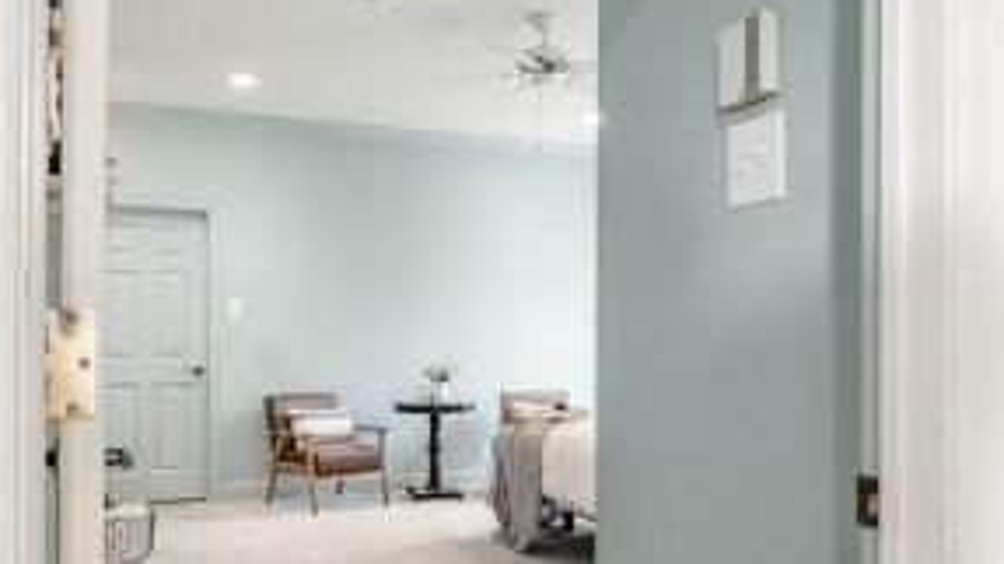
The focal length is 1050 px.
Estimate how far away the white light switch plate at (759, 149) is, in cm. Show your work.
Edge pixels: (756, 109), (757, 207)
Physical size ≈ 14.1 cm
Size in pixels = √((757 - 756)² + (207 - 109)²) = 98 px
Distance = focal length · physical size / size in pixels = 1050 · 14.1 / 98 = 151.1 cm
